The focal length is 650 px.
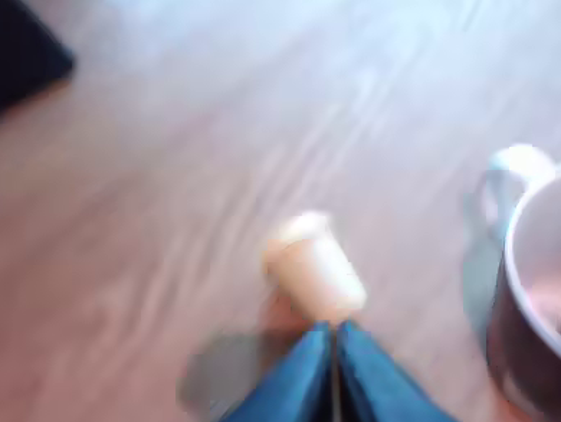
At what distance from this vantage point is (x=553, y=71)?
1.153 feet

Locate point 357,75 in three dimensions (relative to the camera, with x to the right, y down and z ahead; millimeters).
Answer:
(43, -76, 362)

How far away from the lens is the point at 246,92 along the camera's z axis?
0.363 metres

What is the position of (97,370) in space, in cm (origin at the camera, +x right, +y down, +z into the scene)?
(-7.8, 6.8, 28.4)

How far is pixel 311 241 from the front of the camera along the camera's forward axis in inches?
10.83

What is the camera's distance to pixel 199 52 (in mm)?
383

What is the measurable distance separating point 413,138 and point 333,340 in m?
0.228

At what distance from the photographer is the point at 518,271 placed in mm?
239

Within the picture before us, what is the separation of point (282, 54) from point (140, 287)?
0.160 m

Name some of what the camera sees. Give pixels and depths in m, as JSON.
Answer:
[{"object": "coffee cup", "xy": [547, 252], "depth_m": 0.250}, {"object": "cream capsule", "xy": [314, 264], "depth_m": 0.273}, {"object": "table", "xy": [130, 206], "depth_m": 0.328}]

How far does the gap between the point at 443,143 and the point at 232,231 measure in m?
0.117

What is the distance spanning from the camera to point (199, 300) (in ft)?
0.974

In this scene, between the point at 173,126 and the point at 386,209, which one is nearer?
the point at 386,209

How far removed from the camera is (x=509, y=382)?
0.247 metres

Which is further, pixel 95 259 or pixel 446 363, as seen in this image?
pixel 95 259

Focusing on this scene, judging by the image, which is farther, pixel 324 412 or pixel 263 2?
pixel 263 2

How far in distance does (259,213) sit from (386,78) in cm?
11.0

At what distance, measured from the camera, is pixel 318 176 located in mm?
328
